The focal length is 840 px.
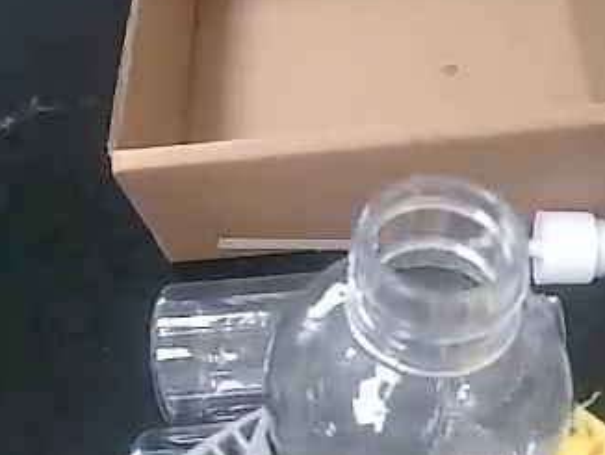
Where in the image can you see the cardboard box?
(392,184)

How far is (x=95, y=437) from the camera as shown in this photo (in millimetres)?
265

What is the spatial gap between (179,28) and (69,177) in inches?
2.74

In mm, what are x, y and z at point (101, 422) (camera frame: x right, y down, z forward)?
(-63, 61, 268)

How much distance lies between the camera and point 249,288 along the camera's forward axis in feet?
0.780

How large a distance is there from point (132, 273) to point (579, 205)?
15.2 cm

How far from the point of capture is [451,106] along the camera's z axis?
30.1 centimetres

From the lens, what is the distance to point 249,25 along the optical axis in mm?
338

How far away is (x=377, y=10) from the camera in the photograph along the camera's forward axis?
33.3cm

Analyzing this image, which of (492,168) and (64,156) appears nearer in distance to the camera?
(492,168)

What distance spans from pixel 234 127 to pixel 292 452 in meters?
0.208

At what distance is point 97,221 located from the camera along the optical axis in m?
0.315

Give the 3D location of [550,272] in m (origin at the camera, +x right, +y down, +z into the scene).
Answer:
(0.070, 0.012, 0.234)

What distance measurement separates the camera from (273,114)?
31.1 centimetres

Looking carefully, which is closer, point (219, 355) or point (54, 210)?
point (219, 355)

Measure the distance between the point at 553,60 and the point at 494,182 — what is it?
0.297 ft

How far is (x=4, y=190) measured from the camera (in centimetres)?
33.3
